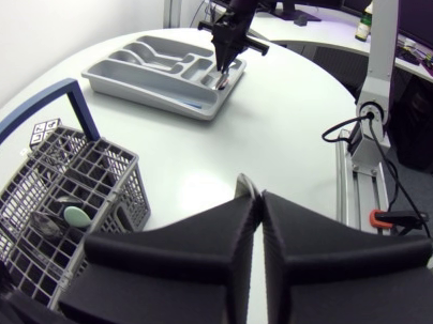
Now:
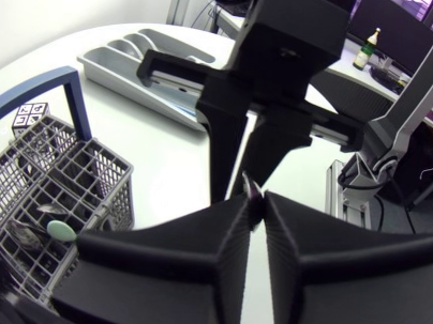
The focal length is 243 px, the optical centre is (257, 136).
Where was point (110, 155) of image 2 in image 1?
[117, 149]
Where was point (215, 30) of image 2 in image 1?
hidden
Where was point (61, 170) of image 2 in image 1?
[75, 169]
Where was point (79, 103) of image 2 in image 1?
[83, 107]
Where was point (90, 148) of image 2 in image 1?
[99, 146]
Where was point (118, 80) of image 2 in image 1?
[123, 87]
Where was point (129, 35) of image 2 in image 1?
[128, 45]
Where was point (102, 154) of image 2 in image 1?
[110, 150]
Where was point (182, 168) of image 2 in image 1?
[192, 156]
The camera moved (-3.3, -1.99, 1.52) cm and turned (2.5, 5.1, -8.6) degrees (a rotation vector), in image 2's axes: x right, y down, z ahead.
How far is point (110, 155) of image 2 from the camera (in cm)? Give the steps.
Same point in image 1: (117, 149)
Lens distortion: too large to triangulate
Depth ≈ 21.4 cm
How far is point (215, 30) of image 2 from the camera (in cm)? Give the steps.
Same point in image 1: hidden, so can't triangulate
Depth ≈ 147.2 cm
